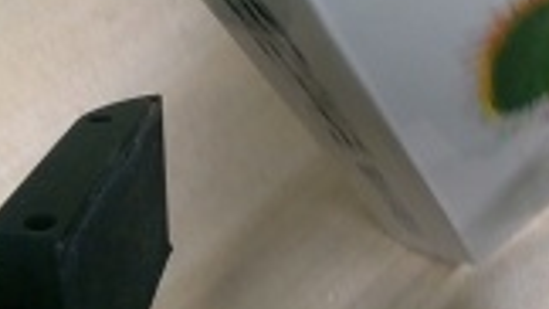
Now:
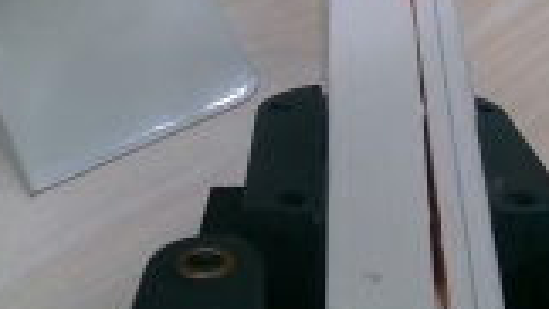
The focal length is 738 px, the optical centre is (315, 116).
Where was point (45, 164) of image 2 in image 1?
out of view
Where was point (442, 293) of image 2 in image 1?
moved
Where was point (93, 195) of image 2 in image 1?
out of view
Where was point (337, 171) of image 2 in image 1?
moved
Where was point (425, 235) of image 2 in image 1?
moved
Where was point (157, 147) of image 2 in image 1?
out of view
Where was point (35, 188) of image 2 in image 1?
out of view
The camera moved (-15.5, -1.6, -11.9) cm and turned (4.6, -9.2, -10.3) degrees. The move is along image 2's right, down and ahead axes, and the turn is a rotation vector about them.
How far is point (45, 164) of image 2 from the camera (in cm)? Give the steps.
Same point in image 1: out of view, so can't triangulate
Depth ≈ 24.0 cm
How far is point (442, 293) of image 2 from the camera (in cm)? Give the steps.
Same point in image 1: it moved, so can't triangulate
Depth ≈ 7.3 cm
